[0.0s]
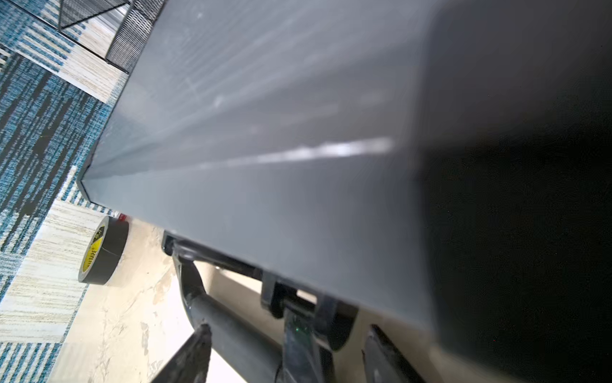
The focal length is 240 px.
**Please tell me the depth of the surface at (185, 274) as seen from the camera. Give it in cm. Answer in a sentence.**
I'd say 17.5 cm.

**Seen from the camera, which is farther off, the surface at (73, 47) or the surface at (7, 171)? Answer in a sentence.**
The surface at (73, 47), it's more distant.

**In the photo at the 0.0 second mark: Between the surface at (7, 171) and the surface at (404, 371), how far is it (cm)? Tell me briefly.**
About 66.2 cm, straight-line.

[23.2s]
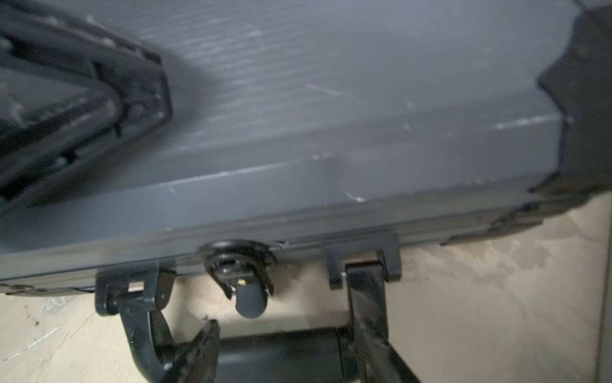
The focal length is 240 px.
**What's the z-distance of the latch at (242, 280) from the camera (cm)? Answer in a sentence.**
The depth is 11.5 cm.

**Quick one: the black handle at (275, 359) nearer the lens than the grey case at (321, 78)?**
no

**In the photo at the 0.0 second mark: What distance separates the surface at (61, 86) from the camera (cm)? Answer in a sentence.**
It's 45.4 cm away.

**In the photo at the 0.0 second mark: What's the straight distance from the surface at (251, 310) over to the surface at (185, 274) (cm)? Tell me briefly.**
Just about 5.9 cm.

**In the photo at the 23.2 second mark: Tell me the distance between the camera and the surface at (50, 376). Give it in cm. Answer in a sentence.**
That's 14.3 cm.

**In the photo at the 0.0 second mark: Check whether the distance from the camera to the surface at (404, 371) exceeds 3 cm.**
yes

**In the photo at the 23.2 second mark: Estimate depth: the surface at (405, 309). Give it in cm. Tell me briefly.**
About 15.1 cm from the camera.

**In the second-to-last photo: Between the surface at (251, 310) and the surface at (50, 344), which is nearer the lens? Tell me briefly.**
Closer: the surface at (251, 310)

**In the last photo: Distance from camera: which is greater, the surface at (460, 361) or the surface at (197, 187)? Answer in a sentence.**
The more distant is the surface at (460, 361).

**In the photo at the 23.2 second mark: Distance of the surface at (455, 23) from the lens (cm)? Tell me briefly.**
About 8.9 cm.

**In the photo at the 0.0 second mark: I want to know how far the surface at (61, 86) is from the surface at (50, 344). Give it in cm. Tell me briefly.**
Straight line: 48.7 cm.

